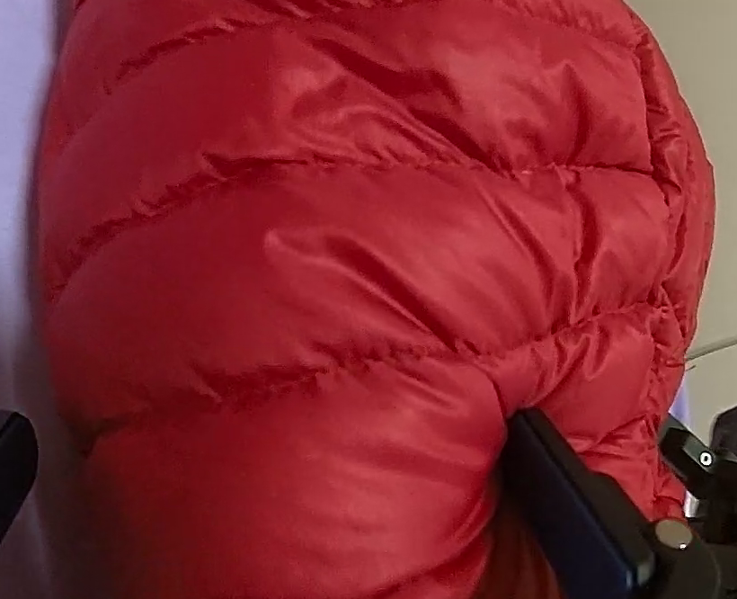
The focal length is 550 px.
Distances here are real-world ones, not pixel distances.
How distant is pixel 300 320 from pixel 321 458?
0.071 ft

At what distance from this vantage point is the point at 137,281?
0.095 m

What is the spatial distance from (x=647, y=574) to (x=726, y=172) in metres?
1.273

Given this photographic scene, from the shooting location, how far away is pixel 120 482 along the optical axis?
0.095m

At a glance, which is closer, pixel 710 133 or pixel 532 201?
pixel 532 201

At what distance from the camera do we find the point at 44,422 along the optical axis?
5.39 inches

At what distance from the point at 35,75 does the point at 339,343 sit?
165 millimetres

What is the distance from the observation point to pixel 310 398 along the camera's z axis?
0.085 metres

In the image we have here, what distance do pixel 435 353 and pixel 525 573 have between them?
49mm

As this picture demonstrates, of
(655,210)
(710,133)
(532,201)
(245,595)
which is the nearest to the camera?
(245,595)

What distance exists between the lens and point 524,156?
10.5 cm

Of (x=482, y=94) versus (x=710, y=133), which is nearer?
(x=482, y=94)

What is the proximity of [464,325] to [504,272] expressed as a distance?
1.3cm

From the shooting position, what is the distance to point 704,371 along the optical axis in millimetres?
1033

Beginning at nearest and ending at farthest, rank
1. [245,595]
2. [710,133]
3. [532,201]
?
1. [245,595]
2. [532,201]
3. [710,133]

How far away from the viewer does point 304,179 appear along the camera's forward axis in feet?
0.296

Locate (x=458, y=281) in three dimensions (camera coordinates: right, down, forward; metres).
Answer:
(0.015, -0.003, 0.092)

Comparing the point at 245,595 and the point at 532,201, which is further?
the point at 532,201

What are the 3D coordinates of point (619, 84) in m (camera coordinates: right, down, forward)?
(0.064, -0.050, 0.119)

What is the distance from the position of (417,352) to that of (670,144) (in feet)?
0.322

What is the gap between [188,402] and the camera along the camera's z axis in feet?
0.293

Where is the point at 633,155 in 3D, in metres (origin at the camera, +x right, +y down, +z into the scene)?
(0.067, -0.034, 0.123)

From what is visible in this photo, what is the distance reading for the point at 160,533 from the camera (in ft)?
0.289
